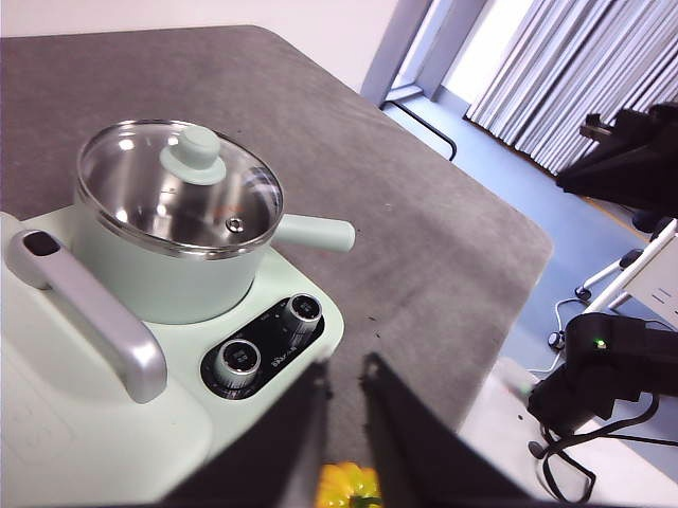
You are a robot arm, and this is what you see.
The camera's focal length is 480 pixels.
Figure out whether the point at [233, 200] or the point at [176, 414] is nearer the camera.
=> the point at [176, 414]
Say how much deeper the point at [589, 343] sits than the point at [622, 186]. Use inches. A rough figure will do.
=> 6 inches
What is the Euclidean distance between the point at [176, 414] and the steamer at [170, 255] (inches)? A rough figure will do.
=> 4 inches
